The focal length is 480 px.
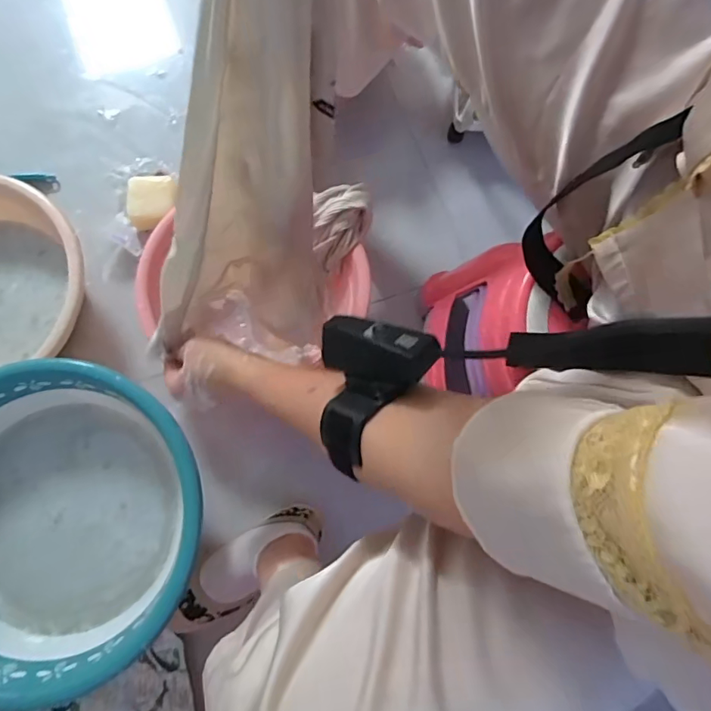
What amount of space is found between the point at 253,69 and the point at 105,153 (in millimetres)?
568

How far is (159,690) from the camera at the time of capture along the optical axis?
60.3cm

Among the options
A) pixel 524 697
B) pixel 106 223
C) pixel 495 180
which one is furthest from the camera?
pixel 495 180

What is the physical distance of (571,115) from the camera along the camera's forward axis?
0.400 m

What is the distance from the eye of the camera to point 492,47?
0.403m

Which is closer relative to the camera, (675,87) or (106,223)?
(675,87)

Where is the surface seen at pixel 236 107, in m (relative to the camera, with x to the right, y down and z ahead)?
(-0.089, -0.184, 0.348)

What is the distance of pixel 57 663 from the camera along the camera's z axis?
0.527 metres

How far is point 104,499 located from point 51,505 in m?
0.066

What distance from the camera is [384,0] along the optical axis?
44.5 centimetres

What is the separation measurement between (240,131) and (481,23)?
8.32 inches

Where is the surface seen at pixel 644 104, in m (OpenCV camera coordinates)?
(0.212, -0.187, 0.383)

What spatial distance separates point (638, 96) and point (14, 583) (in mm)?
812

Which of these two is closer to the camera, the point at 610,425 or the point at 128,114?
the point at 610,425

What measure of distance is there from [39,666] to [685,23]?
0.858 metres

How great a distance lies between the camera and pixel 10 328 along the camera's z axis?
642 mm

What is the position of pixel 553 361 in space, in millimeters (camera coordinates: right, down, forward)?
(155, 4, 407)

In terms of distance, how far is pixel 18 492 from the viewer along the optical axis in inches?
23.42

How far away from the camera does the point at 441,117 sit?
2.779ft

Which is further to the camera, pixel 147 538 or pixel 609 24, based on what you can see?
pixel 147 538

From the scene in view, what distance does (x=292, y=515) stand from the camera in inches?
25.08

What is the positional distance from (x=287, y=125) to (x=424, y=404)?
0.216 m

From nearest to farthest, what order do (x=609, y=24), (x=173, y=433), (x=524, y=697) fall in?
(x=524, y=697)
(x=609, y=24)
(x=173, y=433)
